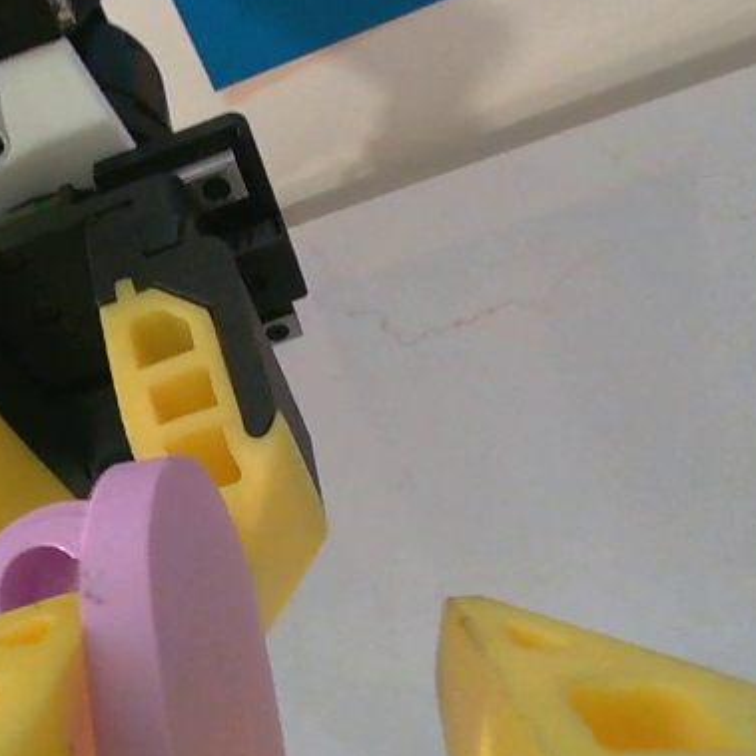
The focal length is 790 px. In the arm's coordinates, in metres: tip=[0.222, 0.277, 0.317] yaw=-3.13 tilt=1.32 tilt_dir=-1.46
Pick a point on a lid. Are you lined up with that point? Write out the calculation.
Lid: pixel (176, 653)
Spot straight below the gripper: below the image
Gap right in the image: about -0.007 m
Gap up in the image: about -0.009 m, after correcting for the viewing angle (in raw pixels, the point is above the landing spot)
Image right, in the arm's axes = (cos(yaw), sin(yaw)) = (cos(-3.13), sin(-3.13)) = (-1.000, -0.012)
Image up, in the arm's axes = (-sin(yaw), cos(yaw)) = (0.012, -1.000)
Move = gap right * image right + gap up * image up = -0.007 * (-1.000, -0.012) + (-0.009) * (0.012, -1.000) = (0.007, 0.009) m
Target = tip + move = (0.222, 0.277) + (0.007, 0.009) = (0.229, 0.286) m
Length of the move = sqrt(0.007^2 + 0.009^2) = 0.011 m
Lined up (within 0.02 m)? 0.011 < 0.02, so yes
